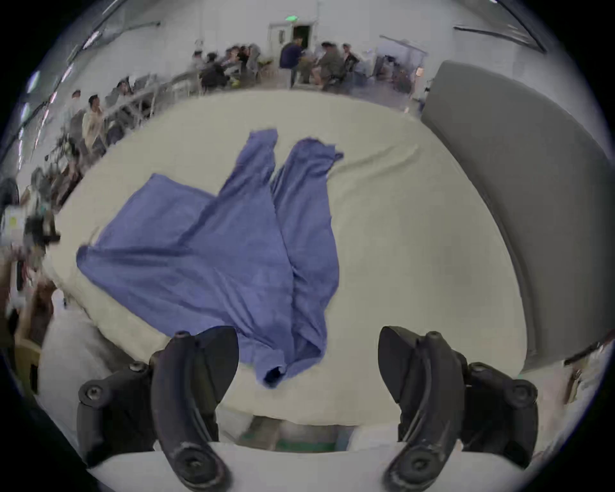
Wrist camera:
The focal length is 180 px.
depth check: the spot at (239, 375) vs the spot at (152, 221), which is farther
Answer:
The spot at (152, 221) is more distant.
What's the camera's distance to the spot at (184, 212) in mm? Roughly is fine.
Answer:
Depth: 319 mm.
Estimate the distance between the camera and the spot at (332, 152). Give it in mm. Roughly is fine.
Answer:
It's about 456 mm away.
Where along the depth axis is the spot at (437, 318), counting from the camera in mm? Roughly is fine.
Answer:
Close to 242 mm.
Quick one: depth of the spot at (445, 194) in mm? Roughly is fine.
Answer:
Its depth is about 427 mm.
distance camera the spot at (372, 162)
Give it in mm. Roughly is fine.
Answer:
The spot at (372, 162) sits about 461 mm away.
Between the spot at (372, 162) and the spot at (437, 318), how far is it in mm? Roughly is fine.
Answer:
It comes to 422 mm.
